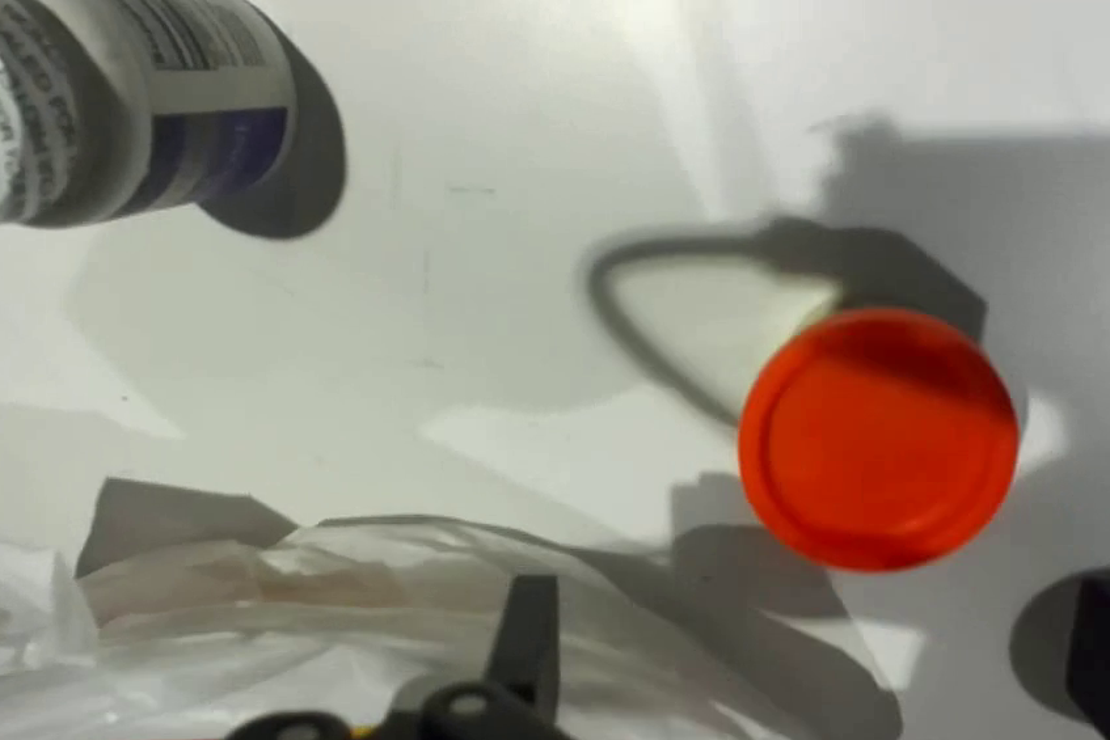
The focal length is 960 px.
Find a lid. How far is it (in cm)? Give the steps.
Pixel: (880, 421)
Edges: (739, 440), (1017, 440)
Size in the image = 1017 − 739 = 278 px
Actual size ≈ 5.1 cm
Depth = focal length × actual size / size in the image = 960 × 5.1 / 278 = 17.6 cm
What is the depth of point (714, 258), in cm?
22.3
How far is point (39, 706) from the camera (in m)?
0.19
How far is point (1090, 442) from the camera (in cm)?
22.4
